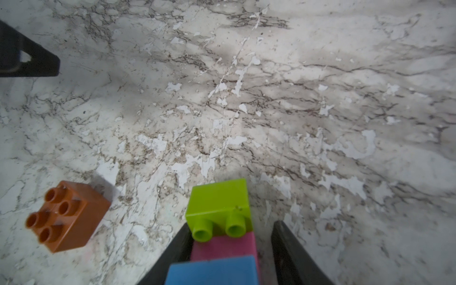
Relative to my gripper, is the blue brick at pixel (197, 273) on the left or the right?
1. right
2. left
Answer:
2
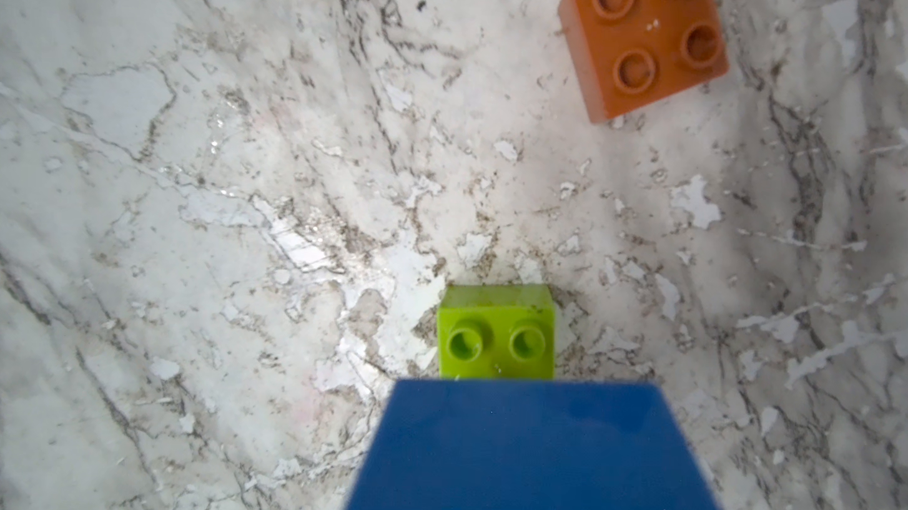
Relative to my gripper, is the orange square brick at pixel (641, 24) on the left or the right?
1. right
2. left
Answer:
1
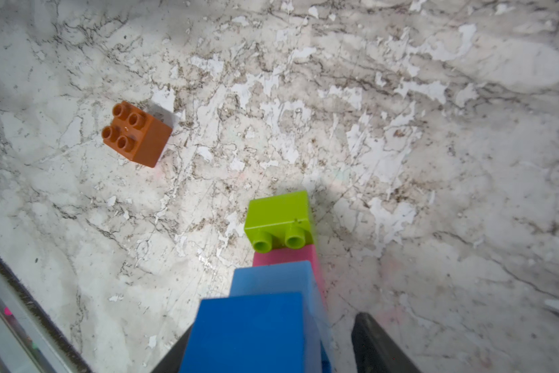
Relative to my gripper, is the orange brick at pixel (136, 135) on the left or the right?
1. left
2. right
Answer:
1
